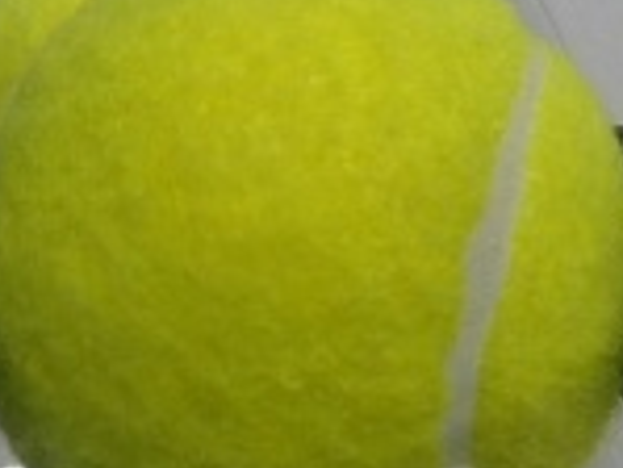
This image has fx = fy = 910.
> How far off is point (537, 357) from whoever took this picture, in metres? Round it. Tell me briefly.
0.08 meters from the camera.
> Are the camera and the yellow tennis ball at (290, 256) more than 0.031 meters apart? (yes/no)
yes
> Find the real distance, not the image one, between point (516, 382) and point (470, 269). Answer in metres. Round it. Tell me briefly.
~0.01 meters
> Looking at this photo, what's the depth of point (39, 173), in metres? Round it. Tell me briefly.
Roughly 0.08 meters.
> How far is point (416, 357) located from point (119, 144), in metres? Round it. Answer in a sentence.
The distance is about 0.03 meters.
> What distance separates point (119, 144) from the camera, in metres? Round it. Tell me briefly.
0.08 meters.
